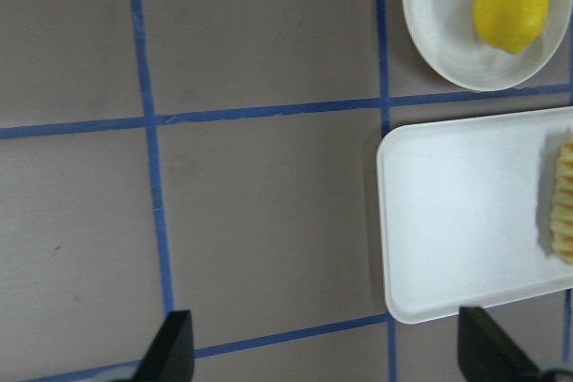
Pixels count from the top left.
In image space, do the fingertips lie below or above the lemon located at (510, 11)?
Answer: In the image, the fingertips are below the lemon located at (510, 11).
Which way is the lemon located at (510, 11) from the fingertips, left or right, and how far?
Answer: 7.7 in to the right, roughly.
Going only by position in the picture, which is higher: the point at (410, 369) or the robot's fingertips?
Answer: In the picture, the robot's fingertips appear higher than the point at (410, 369).
